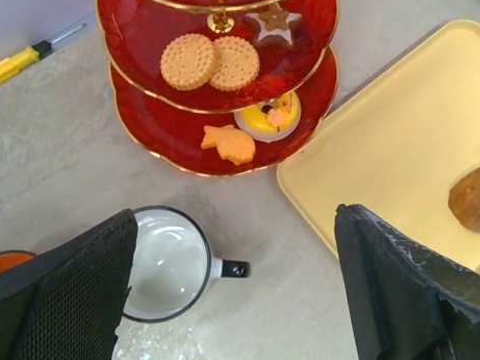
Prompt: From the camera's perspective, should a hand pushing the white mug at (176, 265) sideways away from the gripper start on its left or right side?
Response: Right

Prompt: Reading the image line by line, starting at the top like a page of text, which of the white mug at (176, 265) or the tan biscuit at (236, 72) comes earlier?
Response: The tan biscuit

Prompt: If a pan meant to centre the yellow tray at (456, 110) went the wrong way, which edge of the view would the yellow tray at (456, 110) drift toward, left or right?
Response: Right

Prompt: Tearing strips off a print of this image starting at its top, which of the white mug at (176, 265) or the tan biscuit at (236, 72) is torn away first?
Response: The tan biscuit

